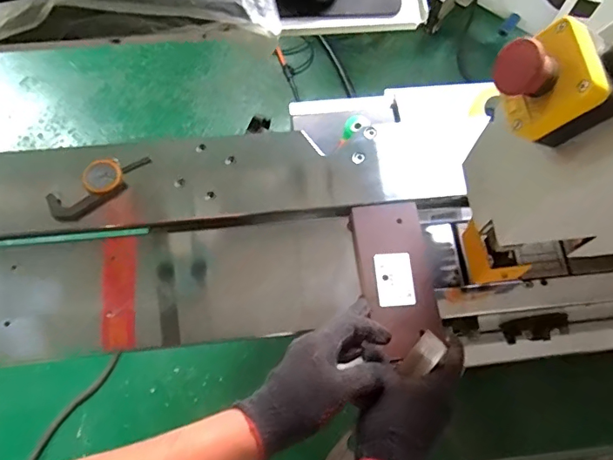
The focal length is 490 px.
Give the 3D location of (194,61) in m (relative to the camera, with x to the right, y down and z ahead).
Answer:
(-0.406, -0.612, 1.799)

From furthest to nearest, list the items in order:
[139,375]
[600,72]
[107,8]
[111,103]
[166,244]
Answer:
[166,244] → [111,103] → [139,375] → [107,8] → [600,72]

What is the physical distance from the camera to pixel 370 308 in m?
0.54

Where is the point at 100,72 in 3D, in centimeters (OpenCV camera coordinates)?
(-72.4, -55.3, 175.5)

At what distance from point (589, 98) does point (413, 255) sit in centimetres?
27.4

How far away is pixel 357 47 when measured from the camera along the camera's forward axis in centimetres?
185.2

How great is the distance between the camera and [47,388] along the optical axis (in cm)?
137.4

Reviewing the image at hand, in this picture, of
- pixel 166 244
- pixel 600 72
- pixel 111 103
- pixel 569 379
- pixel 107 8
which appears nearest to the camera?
pixel 600 72

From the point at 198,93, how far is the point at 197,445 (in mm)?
1589

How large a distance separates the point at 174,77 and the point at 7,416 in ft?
3.89

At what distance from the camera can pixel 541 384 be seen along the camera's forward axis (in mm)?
1325

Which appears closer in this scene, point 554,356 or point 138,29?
point 138,29

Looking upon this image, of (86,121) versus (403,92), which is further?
(86,121)

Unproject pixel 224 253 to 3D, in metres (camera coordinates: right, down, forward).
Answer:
(-0.424, 0.119, 2.550)

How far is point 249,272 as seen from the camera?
2547 millimetres

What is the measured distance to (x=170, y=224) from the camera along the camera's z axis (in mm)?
590

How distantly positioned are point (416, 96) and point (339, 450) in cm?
78.8

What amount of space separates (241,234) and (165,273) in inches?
17.83

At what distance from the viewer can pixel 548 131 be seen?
362mm

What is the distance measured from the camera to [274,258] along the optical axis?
2544 mm

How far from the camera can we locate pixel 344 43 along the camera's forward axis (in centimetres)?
184.3

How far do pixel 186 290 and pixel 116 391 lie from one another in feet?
3.84

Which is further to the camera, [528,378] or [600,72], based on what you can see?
[528,378]
